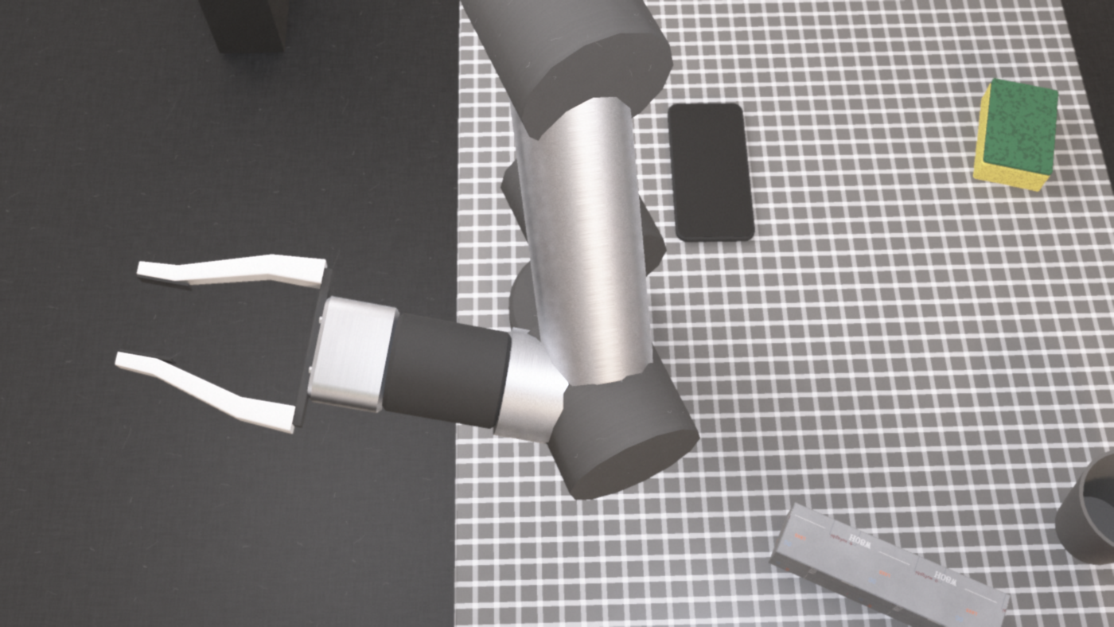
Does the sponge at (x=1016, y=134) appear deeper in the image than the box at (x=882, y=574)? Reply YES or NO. YES.
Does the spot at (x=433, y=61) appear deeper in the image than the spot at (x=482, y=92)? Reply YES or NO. YES.
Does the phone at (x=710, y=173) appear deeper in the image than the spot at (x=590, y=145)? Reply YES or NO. YES.
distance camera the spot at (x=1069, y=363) Approximately 108 centimeters.
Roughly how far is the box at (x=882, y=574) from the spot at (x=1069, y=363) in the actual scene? Approximately 29 centimeters.
